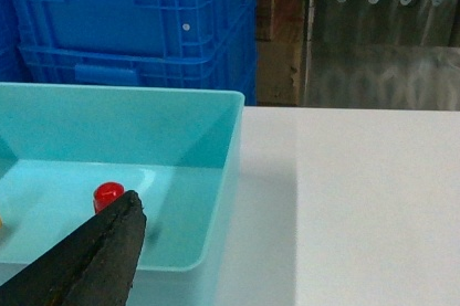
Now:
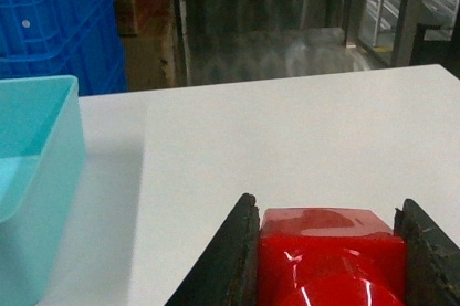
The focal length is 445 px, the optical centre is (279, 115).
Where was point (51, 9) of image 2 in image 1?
[210, 14]
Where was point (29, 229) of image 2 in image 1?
[205, 271]
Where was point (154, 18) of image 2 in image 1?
[287, 23]
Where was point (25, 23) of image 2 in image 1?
[186, 26]
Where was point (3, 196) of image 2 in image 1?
[160, 209]
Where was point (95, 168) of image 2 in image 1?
[248, 191]
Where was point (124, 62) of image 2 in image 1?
[255, 66]
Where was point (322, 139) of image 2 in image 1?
out of view
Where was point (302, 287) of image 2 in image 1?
out of view
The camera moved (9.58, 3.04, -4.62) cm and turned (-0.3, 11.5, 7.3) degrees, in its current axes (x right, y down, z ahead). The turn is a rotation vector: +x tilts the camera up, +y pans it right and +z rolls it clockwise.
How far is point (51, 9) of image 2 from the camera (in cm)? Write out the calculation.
In image 1: (210, 14)
Lens distortion: small
With the camera's turn undone = (210, 14) rotated by (0.3, -11.5, -7.3) degrees = (101, 22)
Shift in x = 101 - 51 = 50 px
Pixels from centre = 101 - 279 = -178 px
Depth = (focal length × move right - pixels from centre × move ahead) / shift = (445 × 9.58 - (-178) × (-4.62)) / 50 = (4263.1 - 822.36) / 50 = 3440.74 / 50 = 68.8 cm
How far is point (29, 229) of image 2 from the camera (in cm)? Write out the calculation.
In image 1: (205, 271)
Lens distortion: small
With the camera's turn undone = (205, 271) rotated by (0.3, -11.5, -7.3) degrees = (131, 291)
Shift in x = 131 - 29 = 102 px
Pixels from centre = 131 - 279 = -148 px
Depth = (focal length × move right - pixels from centre × move ahead) / shift = (445 × 9.58 - (-148) × (-4.62)) / 102 = (4263.1 - 683.76) / 102 = 3579.34 / 102 = 35.1 cm
